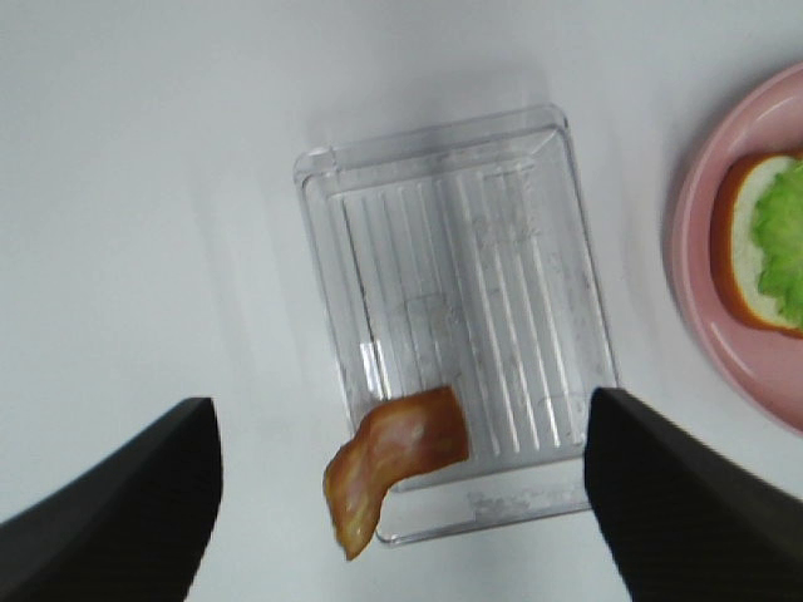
Am I to the right of the pink plate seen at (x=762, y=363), meaning I should slide left? Return JSON. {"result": false}
Could you estimate how far the bacon is from the fingertips of the gripper? Give it in cm. Return JSON. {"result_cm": 22.6}
Is the gap between the fingertips and the bread seen at (x=737, y=257) smaller than 40 centimetres? Return JSON. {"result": true}
How far must you still advance to be level with the pink plate? Give it in cm. Return JSON. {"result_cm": 19.6}
